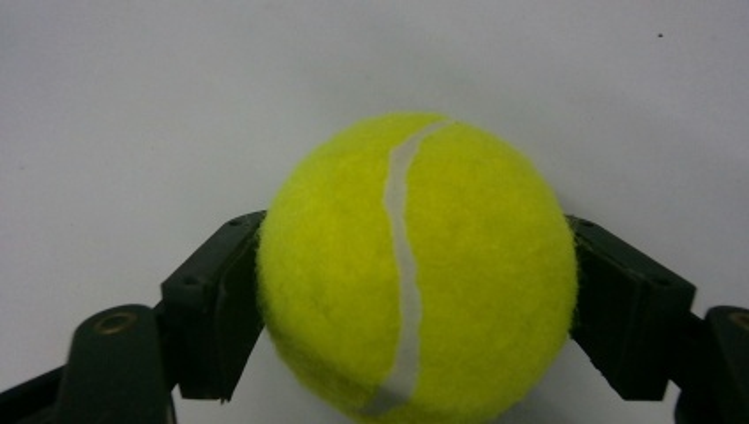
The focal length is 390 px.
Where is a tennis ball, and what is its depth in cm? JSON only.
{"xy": [417, 278], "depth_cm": 6.0}
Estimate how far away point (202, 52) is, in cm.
14.4
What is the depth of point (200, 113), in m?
0.14
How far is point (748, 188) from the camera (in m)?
0.12
